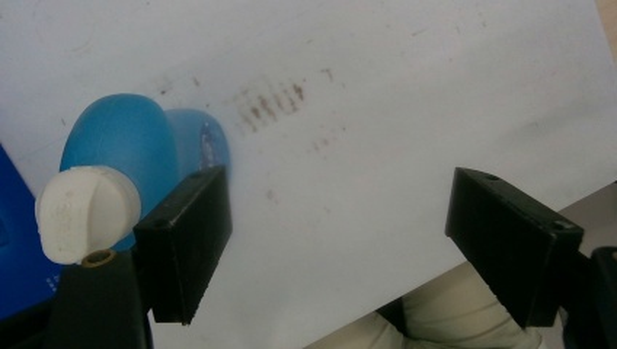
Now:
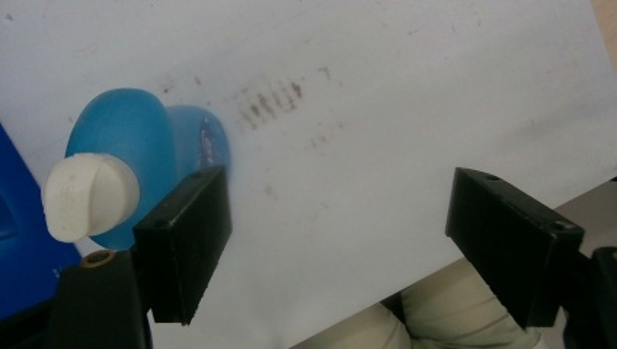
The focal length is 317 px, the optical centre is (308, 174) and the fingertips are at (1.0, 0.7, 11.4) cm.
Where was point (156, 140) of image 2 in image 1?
[156, 148]
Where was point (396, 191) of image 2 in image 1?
[397, 194]
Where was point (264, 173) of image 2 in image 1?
[265, 177]
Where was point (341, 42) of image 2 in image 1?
[344, 43]
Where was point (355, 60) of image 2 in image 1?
[358, 61]
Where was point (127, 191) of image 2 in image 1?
[128, 206]
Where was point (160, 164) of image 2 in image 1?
[161, 173]
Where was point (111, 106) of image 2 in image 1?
[109, 114]
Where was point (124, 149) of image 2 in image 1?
[123, 160]
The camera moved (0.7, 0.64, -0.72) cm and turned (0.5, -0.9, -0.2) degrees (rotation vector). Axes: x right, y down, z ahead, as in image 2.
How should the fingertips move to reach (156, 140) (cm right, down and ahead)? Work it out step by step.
In image 1: (156, 148)
Lens distortion: small, but there's too little parallax to triangulate reliably
Depth: about 15.4 cm
Right of the camera = (x - centre x) * depth / focal length = (156 - 308) * 15.4 / 317 = -7.4 cm
Down from the camera = (y - centre y) * depth / focal length = (140 - 174) * 15.4 / 317 = -1.7 cm
Offset = (right, down, depth) - fingertips = (-7.4, -1.7, 15.4) - (1.0, 0.7, 11.4) = (-8.4, -2.4, 4.0) cm
Between the fingers? no
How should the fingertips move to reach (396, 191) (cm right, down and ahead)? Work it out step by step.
In image 1: (397, 194)
Lens distortion: small
Without the rotation = (397, 194) rotated by (-0.5, 0.9, 0.2) degrees = (402, 197)
Shift in x = 402 - 396 = 6 px, too small to triangulate
Depth: about 32.6 cm
Right of the camera = (x - centre x) * depth / focal length = (396 - 308) * 32.6 / 317 = 9.0 cm
Down from the camera = (y - centre y) * depth / focal length = (191 - 174) * 32.6 / 317 = 1.7 cm
Offset = (right, down, depth) - fingertips = (9.0, 1.7, 32.6) - (1.0, 0.7, 11.4) = (8.0, 1.0, 21.2) cm
Between the fingers? no
